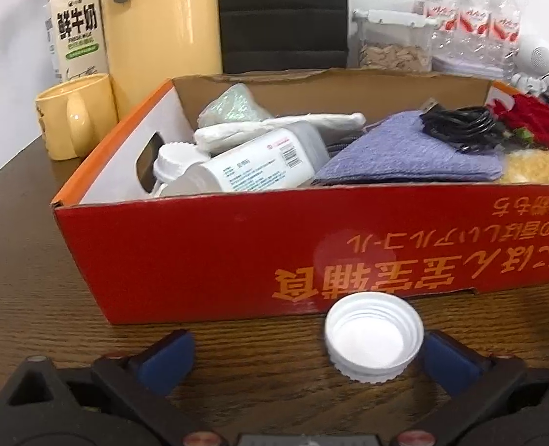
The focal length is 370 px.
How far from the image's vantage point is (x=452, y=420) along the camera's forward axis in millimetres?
60

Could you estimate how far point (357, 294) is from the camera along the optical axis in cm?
15.6

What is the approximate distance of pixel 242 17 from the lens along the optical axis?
459mm

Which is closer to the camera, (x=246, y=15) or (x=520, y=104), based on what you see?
(x=520, y=104)

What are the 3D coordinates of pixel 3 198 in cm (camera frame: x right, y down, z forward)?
(-29.0, -3.1, 31.1)

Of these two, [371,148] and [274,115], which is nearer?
[371,148]

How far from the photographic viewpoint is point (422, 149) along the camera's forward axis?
18.9 cm

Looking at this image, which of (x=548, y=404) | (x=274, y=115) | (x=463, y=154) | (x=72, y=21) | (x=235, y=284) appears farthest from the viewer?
(x=72, y=21)

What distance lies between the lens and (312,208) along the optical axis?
130 mm

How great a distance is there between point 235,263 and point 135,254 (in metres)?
0.041

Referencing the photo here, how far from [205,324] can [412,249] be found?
0.101 m

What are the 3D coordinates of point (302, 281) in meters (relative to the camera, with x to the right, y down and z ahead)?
(0.012, 0.025, 0.153)

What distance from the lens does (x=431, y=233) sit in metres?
0.140

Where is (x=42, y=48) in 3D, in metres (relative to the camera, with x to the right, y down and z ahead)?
(-0.473, -0.353, 0.566)

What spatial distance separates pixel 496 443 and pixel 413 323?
9.9cm

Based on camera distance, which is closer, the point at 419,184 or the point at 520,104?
the point at 419,184

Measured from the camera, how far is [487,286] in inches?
6.51

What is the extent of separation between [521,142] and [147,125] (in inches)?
9.88

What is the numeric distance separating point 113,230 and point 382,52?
45.6 cm

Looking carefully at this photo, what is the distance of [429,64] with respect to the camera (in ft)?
1.621

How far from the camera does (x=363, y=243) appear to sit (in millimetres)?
142

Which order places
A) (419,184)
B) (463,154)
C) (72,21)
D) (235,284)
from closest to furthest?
(419,184) → (235,284) → (463,154) → (72,21)

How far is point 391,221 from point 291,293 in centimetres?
5.4
